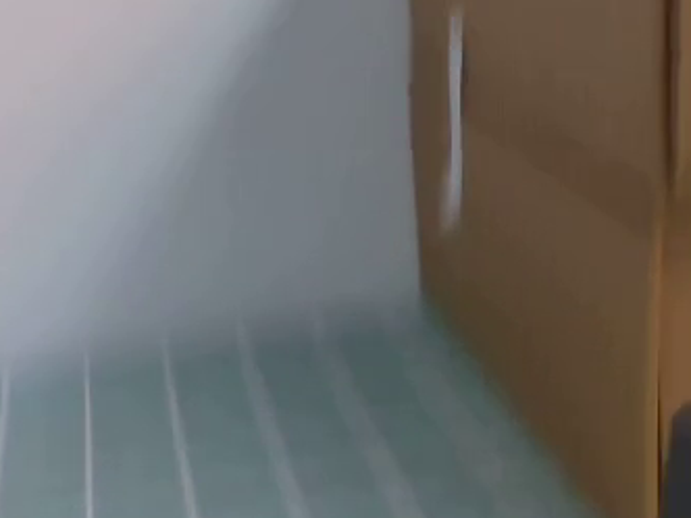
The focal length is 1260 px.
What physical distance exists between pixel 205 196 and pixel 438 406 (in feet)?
0.65

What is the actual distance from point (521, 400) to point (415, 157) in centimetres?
19.0

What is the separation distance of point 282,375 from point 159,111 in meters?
0.17

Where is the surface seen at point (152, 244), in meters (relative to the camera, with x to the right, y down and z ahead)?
(-0.113, -0.009, 0.737)

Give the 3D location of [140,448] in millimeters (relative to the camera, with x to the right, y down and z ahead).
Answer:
(-100, 93, 618)

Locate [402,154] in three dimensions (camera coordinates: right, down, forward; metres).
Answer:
(0.034, -0.062, 0.752)

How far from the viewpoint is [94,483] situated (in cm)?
58.9

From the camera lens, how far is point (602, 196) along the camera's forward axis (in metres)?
0.47

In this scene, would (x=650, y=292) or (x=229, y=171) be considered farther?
(x=229, y=171)

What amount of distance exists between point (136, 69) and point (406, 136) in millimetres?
163

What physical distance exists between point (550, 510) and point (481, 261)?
0.14m

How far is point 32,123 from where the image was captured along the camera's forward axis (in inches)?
27.50

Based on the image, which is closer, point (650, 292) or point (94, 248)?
point (650, 292)

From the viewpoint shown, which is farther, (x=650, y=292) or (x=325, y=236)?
(x=325, y=236)

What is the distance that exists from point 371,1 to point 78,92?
0.17 metres

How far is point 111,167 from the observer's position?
0.72 metres

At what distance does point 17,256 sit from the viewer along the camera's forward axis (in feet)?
2.37

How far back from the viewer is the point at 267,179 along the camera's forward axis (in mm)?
741

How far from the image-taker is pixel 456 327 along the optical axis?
2.256 ft

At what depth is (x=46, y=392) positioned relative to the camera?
690 mm

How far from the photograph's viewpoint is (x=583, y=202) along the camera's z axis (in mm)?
486
